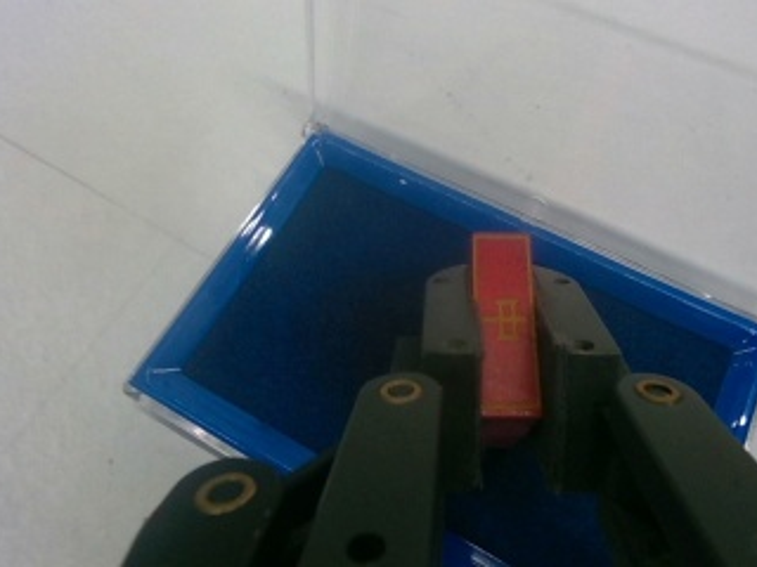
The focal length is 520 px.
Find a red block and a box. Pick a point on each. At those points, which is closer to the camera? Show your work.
Red block: pixel (502, 339), depth ≈ 9.1 cm
Box: pixel (306, 308), depth ≈ 12.8 cm
Depths: 9.1 < 12.8
Closer: red block
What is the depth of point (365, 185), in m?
0.142
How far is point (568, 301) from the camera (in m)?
0.091
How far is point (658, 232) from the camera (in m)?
0.152
